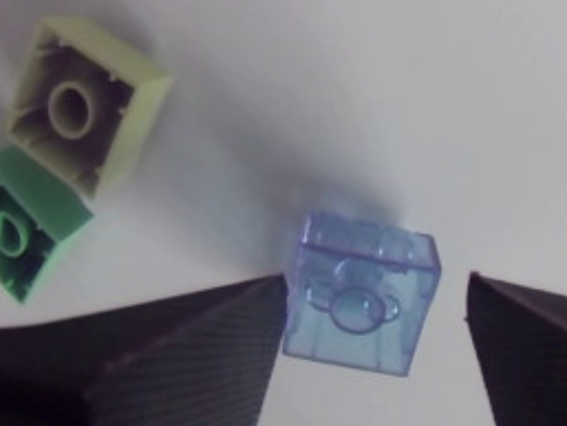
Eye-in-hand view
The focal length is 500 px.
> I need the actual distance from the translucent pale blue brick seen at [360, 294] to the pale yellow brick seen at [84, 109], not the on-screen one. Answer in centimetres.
roughly 7.8cm
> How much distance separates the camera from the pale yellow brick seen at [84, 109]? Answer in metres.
roughly 0.114m
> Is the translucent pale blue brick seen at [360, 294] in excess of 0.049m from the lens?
yes
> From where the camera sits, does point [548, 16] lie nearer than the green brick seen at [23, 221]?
yes
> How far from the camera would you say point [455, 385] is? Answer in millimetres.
roughly 142mm
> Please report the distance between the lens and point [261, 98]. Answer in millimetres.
roughly 121mm
